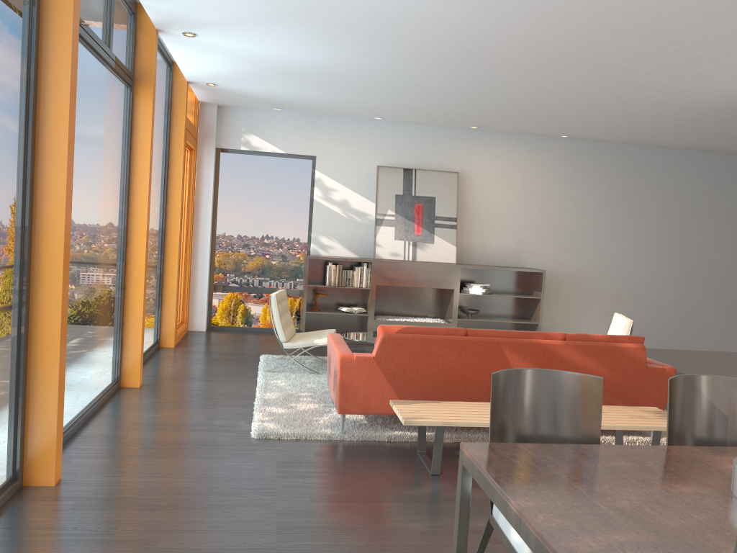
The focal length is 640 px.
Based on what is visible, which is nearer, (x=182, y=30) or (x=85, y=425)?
(x=85, y=425)

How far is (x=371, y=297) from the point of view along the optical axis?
342 inches

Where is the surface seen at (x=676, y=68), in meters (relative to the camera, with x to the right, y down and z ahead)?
(2.74, -1.80, 5.68)

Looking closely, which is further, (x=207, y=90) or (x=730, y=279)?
(x=730, y=279)

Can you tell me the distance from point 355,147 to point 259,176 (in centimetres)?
144

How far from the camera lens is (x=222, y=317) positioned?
361 inches

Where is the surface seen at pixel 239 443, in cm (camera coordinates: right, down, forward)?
(-89, 119, 439)

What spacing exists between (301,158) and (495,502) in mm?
7616

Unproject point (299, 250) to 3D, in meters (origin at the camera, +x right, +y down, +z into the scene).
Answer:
(-1.01, -0.29, 9.27)

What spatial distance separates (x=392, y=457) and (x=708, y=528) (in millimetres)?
2672

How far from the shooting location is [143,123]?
5.55 metres

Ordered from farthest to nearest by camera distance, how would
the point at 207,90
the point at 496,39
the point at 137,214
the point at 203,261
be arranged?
the point at 203,261, the point at 207,90, the point at 137,214, the point at 496,39

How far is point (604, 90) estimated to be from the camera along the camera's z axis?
6628mm

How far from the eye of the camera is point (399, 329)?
4.58 metres

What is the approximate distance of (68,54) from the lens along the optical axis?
11.1 ft

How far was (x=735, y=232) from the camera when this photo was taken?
401 inches

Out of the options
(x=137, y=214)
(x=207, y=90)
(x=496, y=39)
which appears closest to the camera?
(x=496, y=39)

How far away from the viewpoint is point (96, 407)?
4.91 meters

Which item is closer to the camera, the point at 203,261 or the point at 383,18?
the point at 383,18

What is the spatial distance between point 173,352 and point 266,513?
4368 mm

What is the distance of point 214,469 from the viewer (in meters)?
3.90

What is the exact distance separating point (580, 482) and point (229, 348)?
6.20 metres

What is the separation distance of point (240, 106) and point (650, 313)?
22.9ft
